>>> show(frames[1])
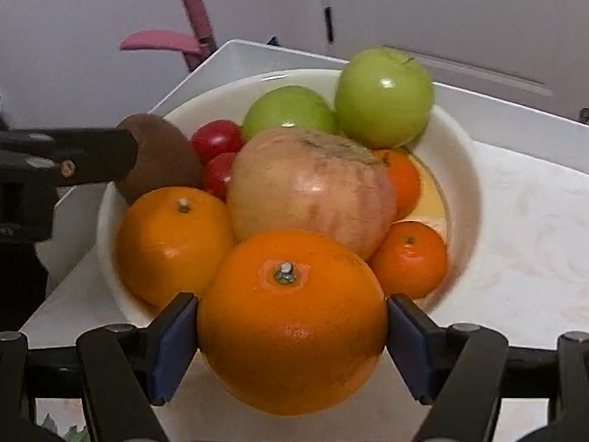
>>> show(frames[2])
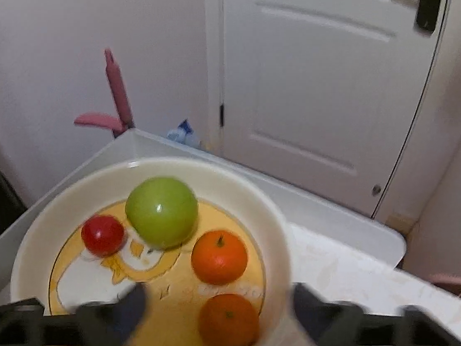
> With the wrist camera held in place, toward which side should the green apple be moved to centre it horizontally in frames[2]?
Right.
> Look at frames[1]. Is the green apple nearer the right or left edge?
Right.
